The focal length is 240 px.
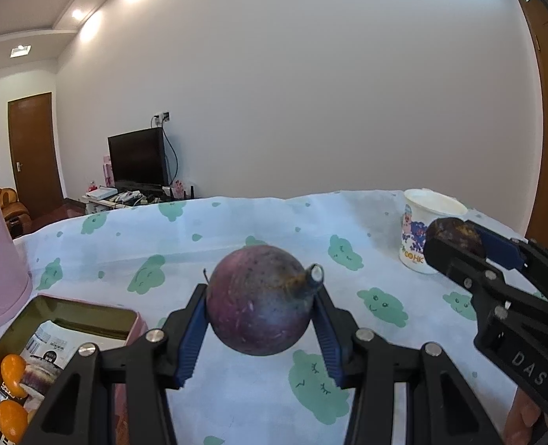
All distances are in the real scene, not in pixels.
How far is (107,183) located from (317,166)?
2041 millimetres

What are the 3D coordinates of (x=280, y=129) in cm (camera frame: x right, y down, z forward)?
(4.0, -51.6, 125.7)

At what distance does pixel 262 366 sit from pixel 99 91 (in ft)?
9.351

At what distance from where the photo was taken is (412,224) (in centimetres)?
27.7

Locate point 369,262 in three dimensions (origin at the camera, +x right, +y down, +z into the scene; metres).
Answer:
(0.133, 0.055, 0.310)

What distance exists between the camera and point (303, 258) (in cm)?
31.7

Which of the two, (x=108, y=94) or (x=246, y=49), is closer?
(x=246, y=49)

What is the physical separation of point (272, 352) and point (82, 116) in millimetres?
3286

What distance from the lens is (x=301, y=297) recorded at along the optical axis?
0.088 m

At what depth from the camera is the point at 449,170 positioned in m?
0.965

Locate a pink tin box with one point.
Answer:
(131, 327)

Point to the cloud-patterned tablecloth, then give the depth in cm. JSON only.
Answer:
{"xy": [381, 310], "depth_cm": 22.3}

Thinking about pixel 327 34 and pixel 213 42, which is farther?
pixel 213 42

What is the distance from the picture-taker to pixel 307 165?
1.276 metres

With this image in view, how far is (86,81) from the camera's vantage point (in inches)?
70.94

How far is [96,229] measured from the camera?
0.934 feet

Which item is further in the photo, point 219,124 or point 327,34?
point 219,124

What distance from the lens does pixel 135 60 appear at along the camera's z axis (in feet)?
4.764

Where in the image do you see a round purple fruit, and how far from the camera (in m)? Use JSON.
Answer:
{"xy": [259, 297], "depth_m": 0.085}

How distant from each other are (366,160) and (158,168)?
1.367 metres
